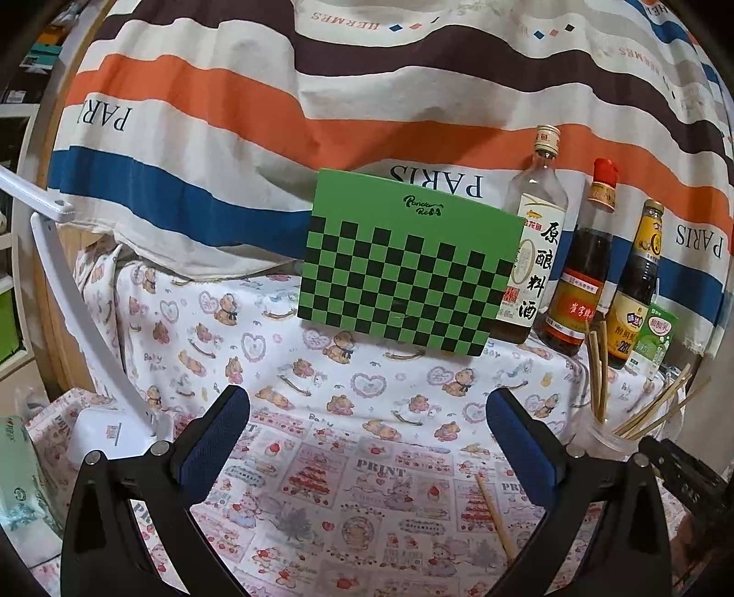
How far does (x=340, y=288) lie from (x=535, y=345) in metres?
0.24

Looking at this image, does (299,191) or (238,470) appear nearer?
(238,470)

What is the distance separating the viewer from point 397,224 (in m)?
0.21

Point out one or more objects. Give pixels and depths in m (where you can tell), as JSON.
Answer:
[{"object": "cup", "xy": [602, 434]}, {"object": "green checkered box", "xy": [408, 270], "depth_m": 0.224}, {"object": "single chopstick", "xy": [494, 516], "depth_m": 0.211}]

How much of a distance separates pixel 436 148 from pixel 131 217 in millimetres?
379

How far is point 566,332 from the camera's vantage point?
282mm

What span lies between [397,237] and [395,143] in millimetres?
136

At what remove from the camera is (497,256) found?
0.692ft

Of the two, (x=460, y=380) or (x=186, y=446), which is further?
(x=460, y=380)

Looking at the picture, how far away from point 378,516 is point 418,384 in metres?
0.14

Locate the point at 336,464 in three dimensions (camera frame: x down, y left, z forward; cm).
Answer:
(16.6, 3.0, 26.4)

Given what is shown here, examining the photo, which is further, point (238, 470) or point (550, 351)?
point (550, 351)

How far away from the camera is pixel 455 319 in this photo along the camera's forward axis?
0.23 meters

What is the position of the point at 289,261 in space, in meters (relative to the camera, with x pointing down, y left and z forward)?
(-0.055, 0.094, 0.338)

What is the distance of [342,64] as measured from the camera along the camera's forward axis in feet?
0.76

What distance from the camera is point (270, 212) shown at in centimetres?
28.1

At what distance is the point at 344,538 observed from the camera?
7.05 inches

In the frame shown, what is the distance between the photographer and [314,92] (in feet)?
0.79
